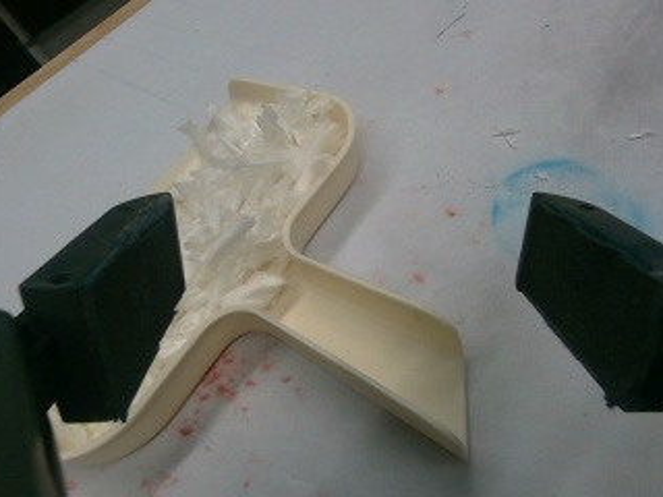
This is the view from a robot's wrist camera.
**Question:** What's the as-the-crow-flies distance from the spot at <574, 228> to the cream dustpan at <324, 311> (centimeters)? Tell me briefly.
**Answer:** Around 9.2 centimeters.

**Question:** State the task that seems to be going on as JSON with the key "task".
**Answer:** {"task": "handling a cream scoop-like tray filled with white shredded strips"}

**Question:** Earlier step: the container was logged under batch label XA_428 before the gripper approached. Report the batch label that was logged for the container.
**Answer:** The container was logged under batch label XA_428.

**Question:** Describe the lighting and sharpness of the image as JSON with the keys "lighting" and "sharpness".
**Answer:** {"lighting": "dim indoor light", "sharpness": "slightly soft"}

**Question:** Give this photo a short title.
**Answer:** Tray of white shreds between gripper fingers

